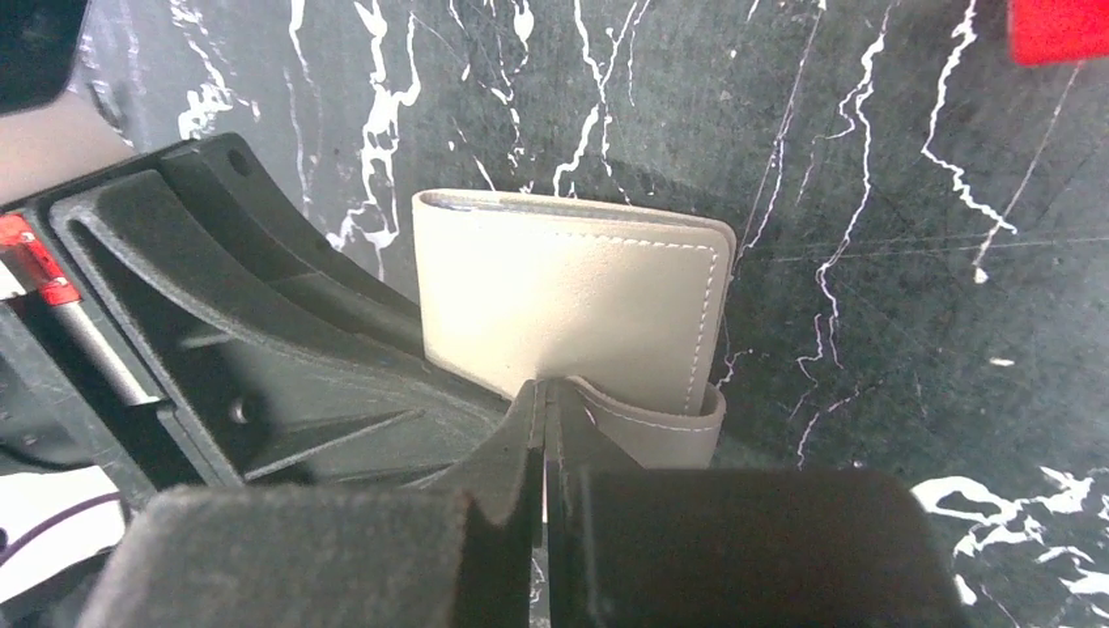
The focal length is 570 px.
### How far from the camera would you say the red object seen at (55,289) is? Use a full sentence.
Seen from the camera, the red object seen at (55,289) lies at a depth of 12.1cm.

